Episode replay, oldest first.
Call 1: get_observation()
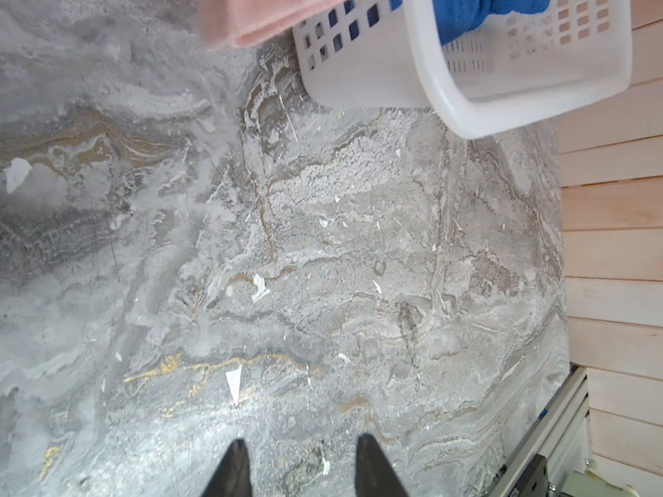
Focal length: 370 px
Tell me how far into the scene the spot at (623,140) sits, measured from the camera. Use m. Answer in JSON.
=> {"value_m": 0.561}
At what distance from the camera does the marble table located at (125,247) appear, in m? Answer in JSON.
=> {"value_m": 0.158}
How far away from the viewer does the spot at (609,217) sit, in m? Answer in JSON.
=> {"value_m": 0.590}
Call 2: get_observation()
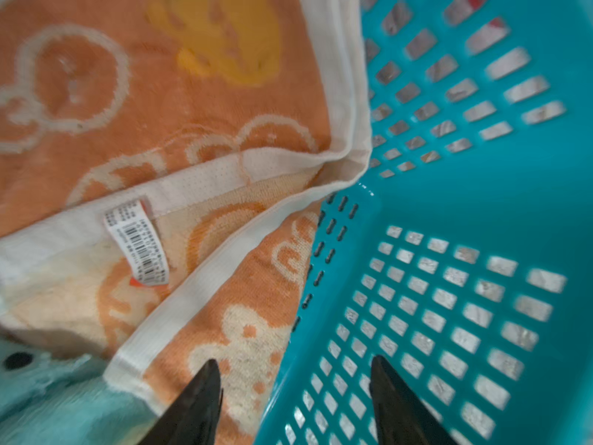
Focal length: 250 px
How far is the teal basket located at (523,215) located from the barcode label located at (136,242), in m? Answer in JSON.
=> {"value_m": 0.157}
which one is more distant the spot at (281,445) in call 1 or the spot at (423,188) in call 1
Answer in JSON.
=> {"value": "spot at (423,188) in call 1"}
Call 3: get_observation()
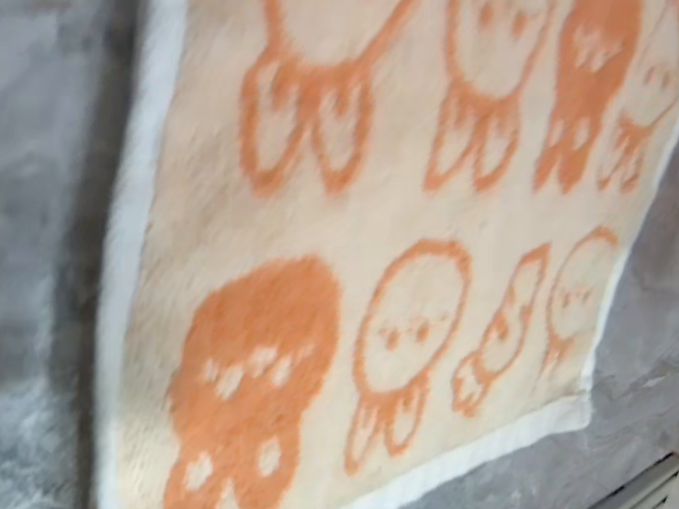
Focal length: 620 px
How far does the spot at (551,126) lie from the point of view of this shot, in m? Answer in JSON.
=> {"value_m": 0.200}
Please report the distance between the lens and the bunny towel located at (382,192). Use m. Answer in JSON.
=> {"value_m": 0.150}
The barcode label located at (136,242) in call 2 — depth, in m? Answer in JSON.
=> {"value_m": 0.098}
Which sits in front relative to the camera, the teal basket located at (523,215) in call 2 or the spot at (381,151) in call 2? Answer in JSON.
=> {"value": "teal basket located at (523,215) in call 2"}
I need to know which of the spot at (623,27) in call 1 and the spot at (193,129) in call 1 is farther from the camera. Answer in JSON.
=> {"value": "spot at (623,27) in call 1"}
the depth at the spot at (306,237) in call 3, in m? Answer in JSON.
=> {"value_m": 0.133}
